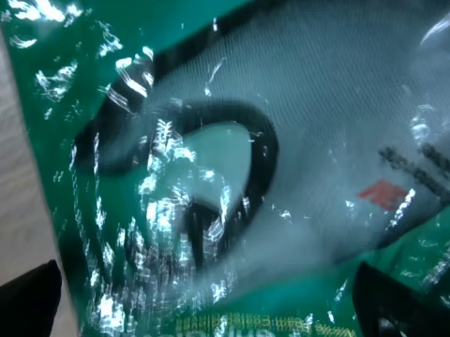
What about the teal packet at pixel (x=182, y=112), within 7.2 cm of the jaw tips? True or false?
true
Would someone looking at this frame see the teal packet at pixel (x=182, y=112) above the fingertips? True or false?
true
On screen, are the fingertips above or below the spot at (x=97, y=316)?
above
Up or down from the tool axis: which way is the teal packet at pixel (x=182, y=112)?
up
